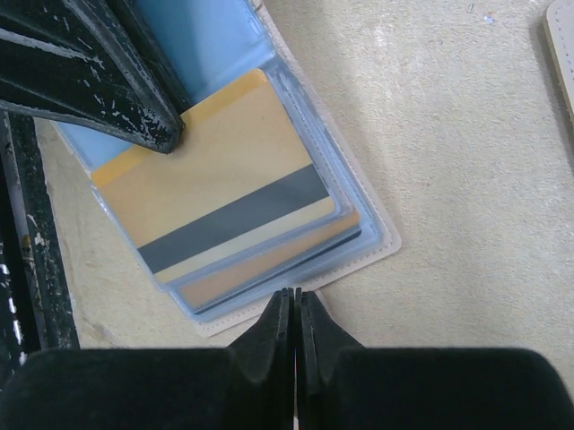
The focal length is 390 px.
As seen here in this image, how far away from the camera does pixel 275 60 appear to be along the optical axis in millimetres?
133

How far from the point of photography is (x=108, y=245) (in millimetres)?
198

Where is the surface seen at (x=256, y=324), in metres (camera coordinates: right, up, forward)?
(-0.008, -0.029, 0.104)

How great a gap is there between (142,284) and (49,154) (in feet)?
0.273

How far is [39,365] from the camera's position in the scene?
0.034 m

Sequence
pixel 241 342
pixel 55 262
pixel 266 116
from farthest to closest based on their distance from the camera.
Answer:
pixel 55 262
pixel 266 116
pixel 241 342

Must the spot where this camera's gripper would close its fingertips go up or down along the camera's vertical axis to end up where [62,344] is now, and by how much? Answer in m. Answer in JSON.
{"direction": "down", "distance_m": 0.033}

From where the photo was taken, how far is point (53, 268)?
0.210 metres

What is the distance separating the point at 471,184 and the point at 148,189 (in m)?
0.124

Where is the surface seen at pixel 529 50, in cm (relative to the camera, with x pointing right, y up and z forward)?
(8.9, 6.0, 13.8)

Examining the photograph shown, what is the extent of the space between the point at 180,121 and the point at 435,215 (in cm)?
10.2

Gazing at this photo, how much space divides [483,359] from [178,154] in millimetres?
127

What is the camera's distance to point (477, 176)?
0.482 ft

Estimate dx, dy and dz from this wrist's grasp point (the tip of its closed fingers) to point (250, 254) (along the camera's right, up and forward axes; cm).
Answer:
(-1.7, 2.2, 0.5)

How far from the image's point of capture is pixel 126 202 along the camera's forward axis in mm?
154

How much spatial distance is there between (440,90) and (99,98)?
0.121 m

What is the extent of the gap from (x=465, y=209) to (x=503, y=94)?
0.045m

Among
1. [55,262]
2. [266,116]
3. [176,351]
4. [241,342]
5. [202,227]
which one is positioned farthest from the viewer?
[55,262]

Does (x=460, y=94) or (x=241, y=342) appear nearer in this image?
(x=241, y=342)

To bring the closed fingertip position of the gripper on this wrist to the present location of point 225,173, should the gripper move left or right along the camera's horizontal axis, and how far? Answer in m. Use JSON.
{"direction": "left", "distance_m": 0.025}

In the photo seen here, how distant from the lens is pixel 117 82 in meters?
0.120

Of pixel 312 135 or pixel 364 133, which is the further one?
pixel 364 133

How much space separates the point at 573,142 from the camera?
0.137 m

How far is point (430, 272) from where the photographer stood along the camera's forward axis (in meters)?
0.155

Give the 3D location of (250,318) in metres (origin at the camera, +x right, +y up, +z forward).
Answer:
(-0.017, -0.048, 0.180)

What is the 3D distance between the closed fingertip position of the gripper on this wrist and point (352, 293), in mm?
31
